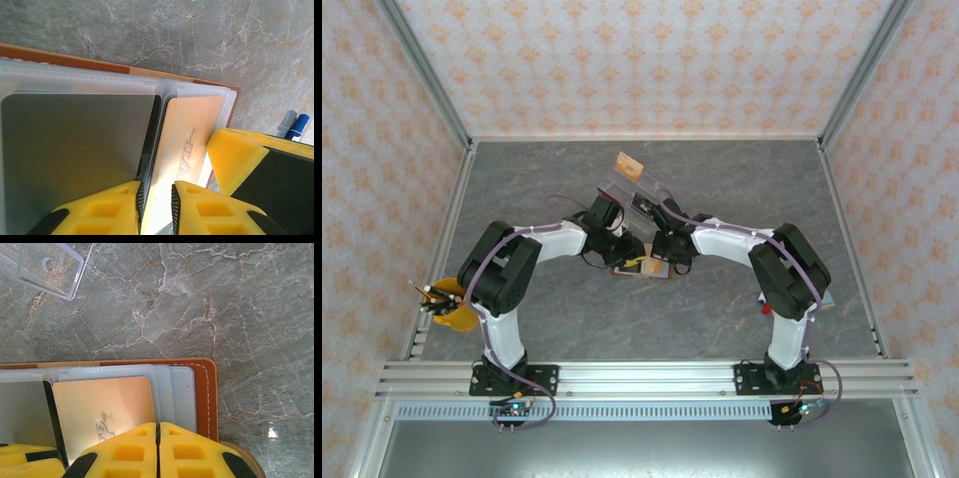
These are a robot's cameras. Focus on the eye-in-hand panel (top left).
How far sideways must you move the gripper to be aligned with the dark card at (x=73, y=146)? Give it in inches. Roughly is fine. Positive means left.
1
Does the robot need to move its hand up or down, as its camera sees things, to point at the dark card at (x=73, y=146)?
up
